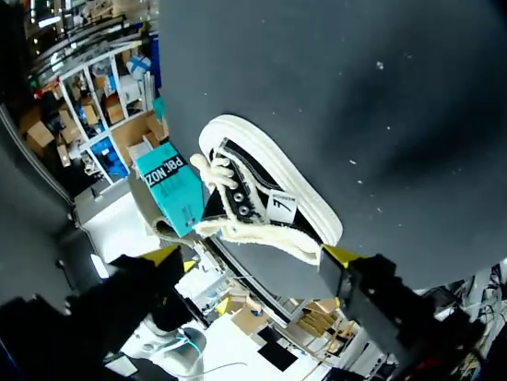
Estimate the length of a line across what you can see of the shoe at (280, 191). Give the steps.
Actual size ≈ 17.8 cm
Endpoints: (199, 171), (328, 204)
Size in the image = √((328 - 199)² + (204 - 171)²) = 133 px
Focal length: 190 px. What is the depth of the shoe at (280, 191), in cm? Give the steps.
Depth = focal length · actual size / size in the image = 190 · 17.8 / 133 = 25.4 cm
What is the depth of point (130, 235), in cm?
314.1
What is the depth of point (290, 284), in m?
0.494
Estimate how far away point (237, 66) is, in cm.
22.3
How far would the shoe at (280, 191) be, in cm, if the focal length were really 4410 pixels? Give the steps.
Depth = focal length · actual size / size in the image = 4410 · 17.8 / 133 = 590.2 cm
